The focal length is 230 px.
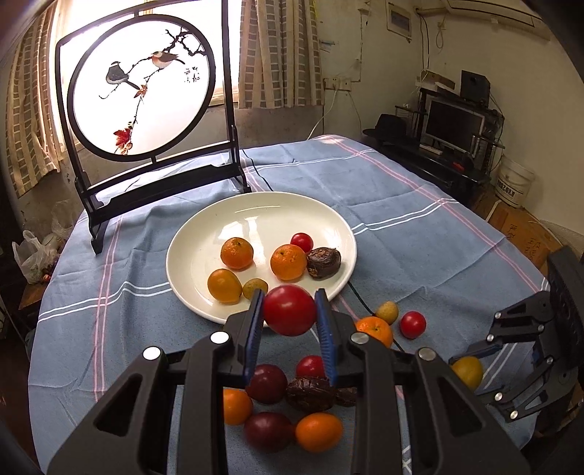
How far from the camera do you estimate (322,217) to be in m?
0.349

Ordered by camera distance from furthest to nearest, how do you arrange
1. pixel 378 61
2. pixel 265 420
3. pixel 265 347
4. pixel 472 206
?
pixel 378 61
pixel 472 206
pixel 265 347
pixel 265 420

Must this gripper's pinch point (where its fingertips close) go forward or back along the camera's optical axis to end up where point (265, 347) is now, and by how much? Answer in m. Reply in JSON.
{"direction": "forward", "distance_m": 0.083}

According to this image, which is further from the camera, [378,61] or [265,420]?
[378,61]

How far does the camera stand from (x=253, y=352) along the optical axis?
3.06 inches

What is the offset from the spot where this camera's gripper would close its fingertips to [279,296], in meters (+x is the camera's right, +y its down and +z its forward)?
(-0.004, -0.007, -0.024)

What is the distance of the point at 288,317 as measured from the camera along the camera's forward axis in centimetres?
10.2

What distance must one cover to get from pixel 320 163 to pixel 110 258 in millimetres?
543

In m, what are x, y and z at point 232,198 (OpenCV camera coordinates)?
(-0.098, -0.072, 0.379)

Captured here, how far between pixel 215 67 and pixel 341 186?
37.2cm

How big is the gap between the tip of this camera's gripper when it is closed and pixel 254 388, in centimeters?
9.5

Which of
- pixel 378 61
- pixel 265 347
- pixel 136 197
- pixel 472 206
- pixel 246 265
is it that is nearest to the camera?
pixel 265 347

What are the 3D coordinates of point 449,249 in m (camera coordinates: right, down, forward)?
(0.277, 0.016, 0.315)

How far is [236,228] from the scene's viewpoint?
0.356 m

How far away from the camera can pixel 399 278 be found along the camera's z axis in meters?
0.276

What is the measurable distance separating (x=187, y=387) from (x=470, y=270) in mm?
394

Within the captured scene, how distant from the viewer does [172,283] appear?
0.233 m

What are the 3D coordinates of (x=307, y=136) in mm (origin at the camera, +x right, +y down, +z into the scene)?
(105, -593, 1180)

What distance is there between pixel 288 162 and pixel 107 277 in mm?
513

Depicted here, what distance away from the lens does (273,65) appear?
0.745 meters

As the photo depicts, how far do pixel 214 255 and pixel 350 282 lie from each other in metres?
0.192

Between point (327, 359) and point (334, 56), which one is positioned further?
point (334, 56)

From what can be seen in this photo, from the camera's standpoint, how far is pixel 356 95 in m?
1.142

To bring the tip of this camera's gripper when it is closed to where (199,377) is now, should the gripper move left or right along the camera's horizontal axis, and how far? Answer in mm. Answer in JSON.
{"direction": "left", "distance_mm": 28}

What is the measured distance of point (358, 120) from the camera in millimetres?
1239

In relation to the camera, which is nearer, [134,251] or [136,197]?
[134,251]

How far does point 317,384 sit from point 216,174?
0.432m
